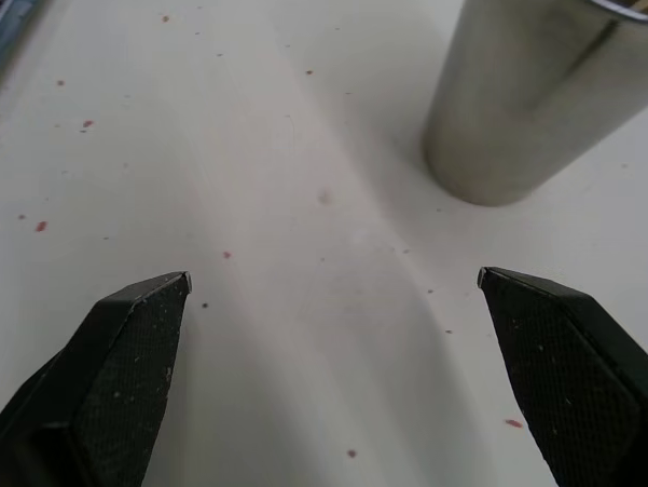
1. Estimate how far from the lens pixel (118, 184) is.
14.4 centimetres.
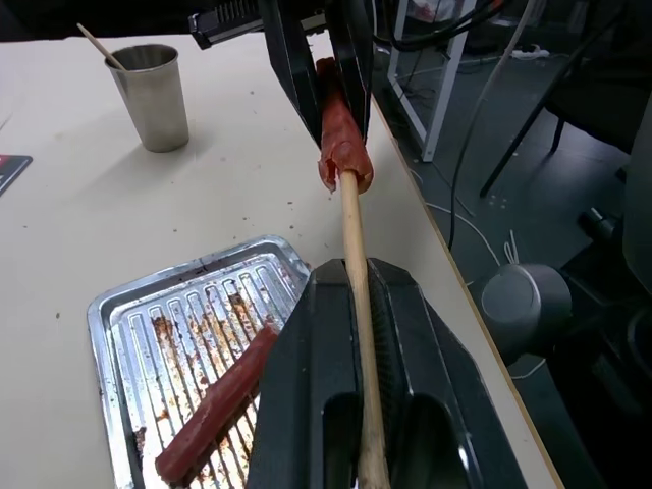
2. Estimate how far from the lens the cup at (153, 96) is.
35.9 centimetres.
